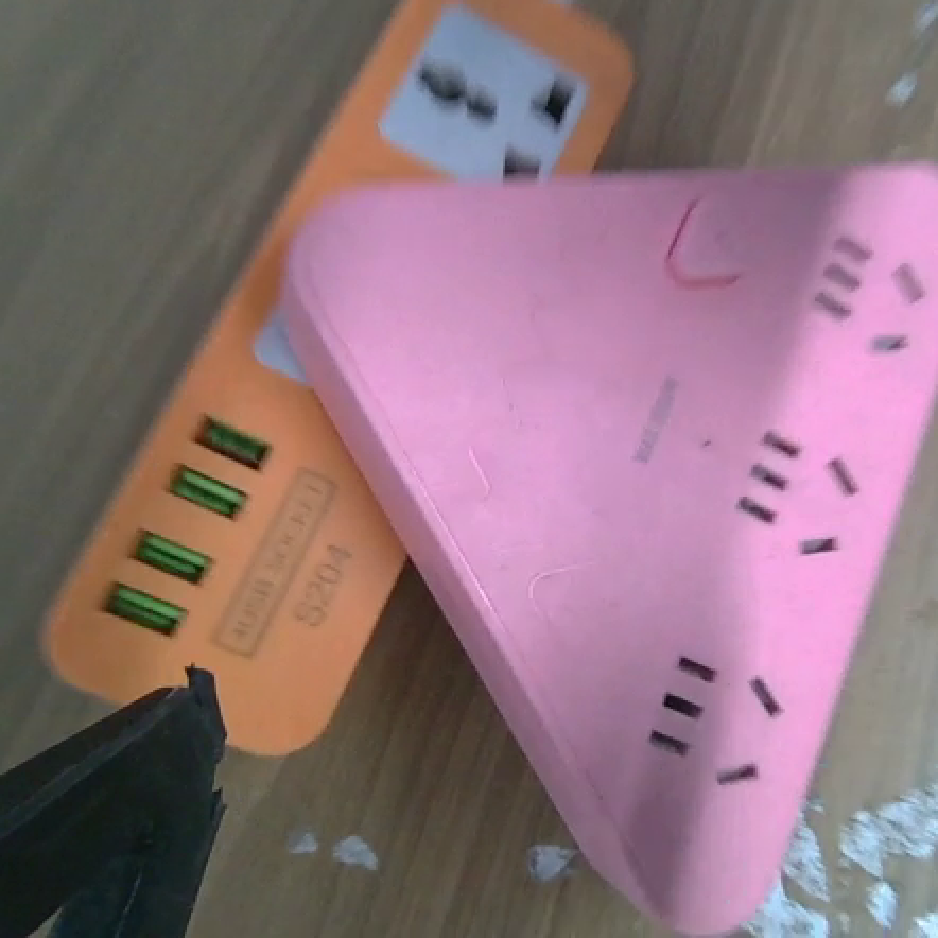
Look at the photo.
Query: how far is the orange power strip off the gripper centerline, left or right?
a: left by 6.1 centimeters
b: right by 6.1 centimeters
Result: a
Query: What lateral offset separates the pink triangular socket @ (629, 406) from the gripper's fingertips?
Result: Right by 0.5 centimeters.
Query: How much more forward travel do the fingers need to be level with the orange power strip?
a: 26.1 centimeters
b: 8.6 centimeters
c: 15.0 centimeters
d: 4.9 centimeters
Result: d
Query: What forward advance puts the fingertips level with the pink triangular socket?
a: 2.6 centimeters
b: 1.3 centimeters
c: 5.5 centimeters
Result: c
